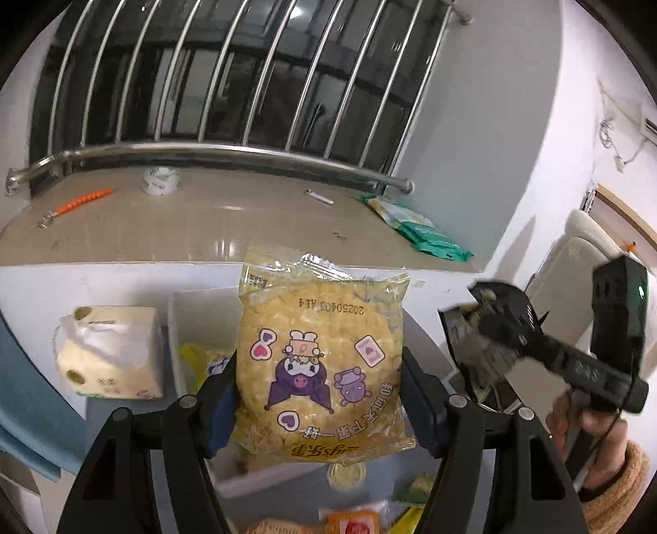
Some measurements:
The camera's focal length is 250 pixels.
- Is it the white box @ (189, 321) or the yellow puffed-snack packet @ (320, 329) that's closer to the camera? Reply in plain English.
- The nearer to the camera, of the white box @ (189, 321) and the yellow puffed-snack packet @ (320, 329), is the yellow puffed-snack packet.
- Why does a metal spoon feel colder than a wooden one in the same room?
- Metal conducts heat away from your hand faster than wood does.
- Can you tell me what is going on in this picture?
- A black gripper is holding up a clear bag of yellow snacks with cartoon prints, above a bin and in front of a curved window ledge with metal bars, while a hand holds another black gripper device on the right.
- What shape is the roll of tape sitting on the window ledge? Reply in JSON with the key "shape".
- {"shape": "round"}
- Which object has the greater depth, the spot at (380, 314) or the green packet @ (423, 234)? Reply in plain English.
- Given the spot at (380, 314) and the green packet @ (423, 234), the farther one from the lens is the green packet @ (423, 234).
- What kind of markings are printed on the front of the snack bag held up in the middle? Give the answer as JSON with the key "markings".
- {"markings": "purple cartoon characters, hearts and text"}
